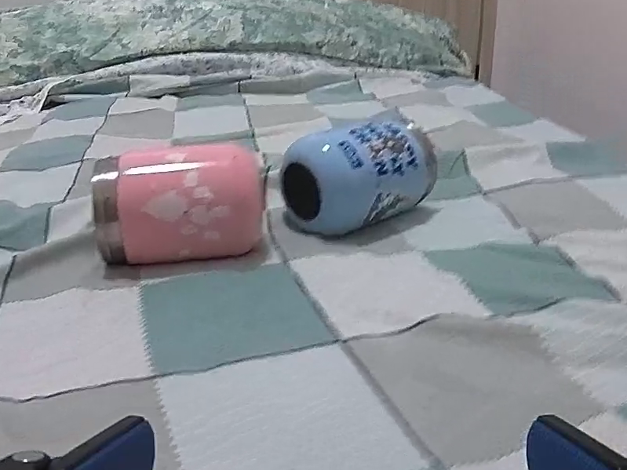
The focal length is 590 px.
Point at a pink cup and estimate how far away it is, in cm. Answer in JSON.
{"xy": [178, 205], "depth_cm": 37.8}
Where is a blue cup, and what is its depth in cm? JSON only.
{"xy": [357, 177], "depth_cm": 43.0}
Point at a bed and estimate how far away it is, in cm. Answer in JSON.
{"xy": [227, 318], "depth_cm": 34.1}
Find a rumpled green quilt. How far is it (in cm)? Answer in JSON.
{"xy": [94, 44], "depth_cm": 88.8}
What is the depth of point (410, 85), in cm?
93.7
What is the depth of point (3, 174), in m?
0.56
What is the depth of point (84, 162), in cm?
58.8
